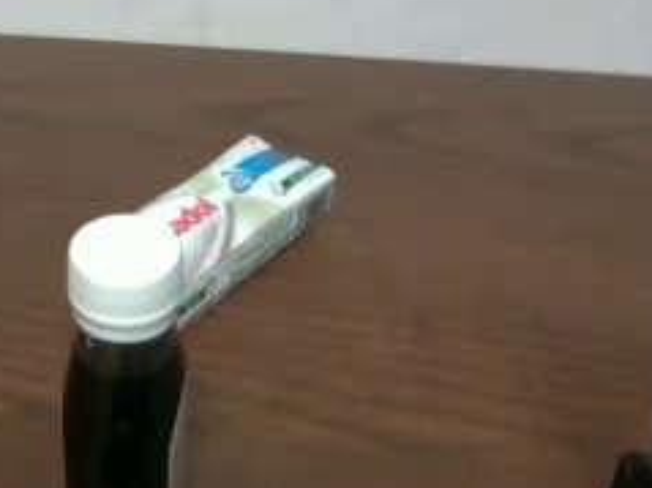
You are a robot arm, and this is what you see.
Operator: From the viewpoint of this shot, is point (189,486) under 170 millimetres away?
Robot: No.
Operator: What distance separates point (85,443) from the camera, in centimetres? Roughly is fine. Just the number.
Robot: 24
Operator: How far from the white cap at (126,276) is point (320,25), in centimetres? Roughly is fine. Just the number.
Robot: 41
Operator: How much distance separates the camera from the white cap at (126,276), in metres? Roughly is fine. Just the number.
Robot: 0.22
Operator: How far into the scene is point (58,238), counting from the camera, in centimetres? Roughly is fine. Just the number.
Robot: 41
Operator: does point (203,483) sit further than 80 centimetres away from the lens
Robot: No.
